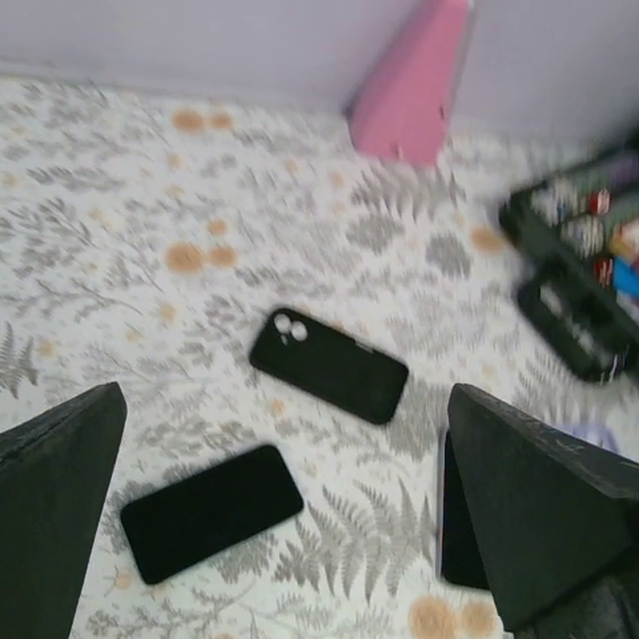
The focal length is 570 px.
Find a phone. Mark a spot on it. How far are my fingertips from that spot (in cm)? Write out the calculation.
Where the fingertips would meet: pixel (279, 397), depth ≈ 14.9 cm
Phone: pixel (184, 522), depth ≈ 46.9 cm
Forward = object depth − fingertip depth = 46.9 − 14.9 = 32.0 cm
Right of the fingertips ≈ -8.3 cm
Down from the fingertips ≈ 14.3 cm
Straight-line distance = √(forward² + right² + down²) = √(32.0² + (-8.3)² + 14.3²) = 36.0 cm
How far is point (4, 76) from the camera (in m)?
0.676
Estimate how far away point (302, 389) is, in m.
0.547
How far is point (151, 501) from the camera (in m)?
0.471
